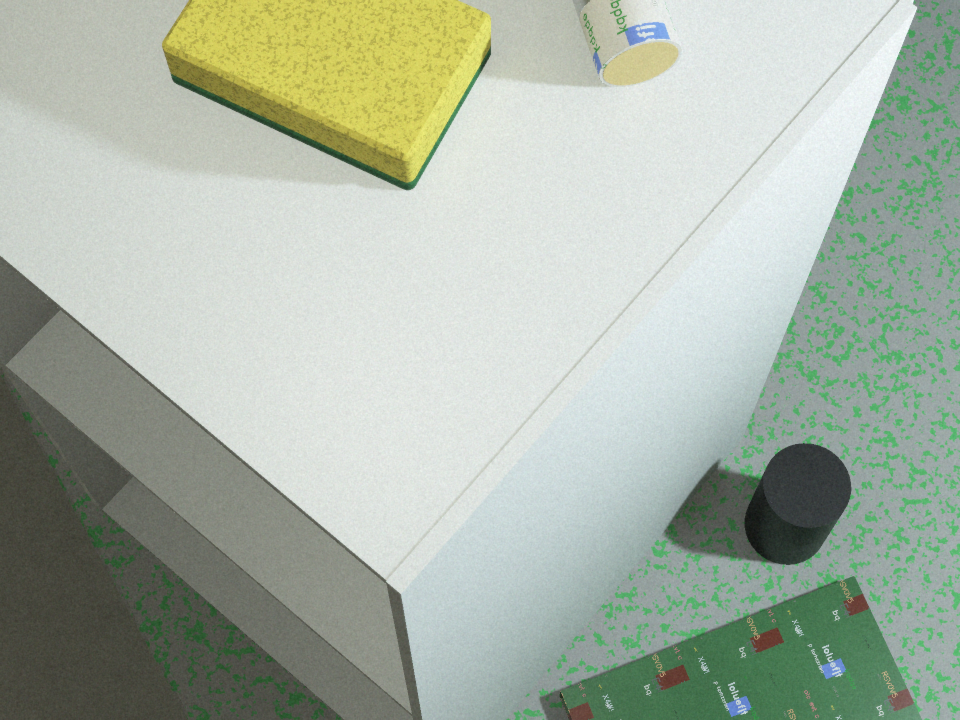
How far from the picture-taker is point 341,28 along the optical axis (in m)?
0.72

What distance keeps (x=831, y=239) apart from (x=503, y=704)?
403 mm

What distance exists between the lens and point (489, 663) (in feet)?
3.21

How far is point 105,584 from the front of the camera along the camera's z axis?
2.04 meters

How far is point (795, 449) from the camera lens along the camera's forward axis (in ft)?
3.85

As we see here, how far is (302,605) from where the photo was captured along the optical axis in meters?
0.95

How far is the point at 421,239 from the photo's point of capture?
0.72m

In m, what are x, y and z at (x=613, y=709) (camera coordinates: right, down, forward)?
(0.082, 0.214, 1.190)

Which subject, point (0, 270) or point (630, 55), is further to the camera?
point (0, 270)

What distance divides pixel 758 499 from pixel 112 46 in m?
0.57

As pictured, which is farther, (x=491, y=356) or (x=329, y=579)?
(x=329, y=579)

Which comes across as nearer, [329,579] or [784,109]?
[784,109]

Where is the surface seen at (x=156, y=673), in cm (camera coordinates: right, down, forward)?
(-33.5, 32.5, 200.9)

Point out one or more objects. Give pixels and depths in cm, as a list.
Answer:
- cylinder (797, 503): 116.1 cm

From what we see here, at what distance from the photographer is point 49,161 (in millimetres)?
735

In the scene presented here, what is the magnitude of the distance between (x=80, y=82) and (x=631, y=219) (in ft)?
0.72

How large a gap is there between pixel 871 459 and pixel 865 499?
2.8cm

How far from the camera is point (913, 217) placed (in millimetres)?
1323
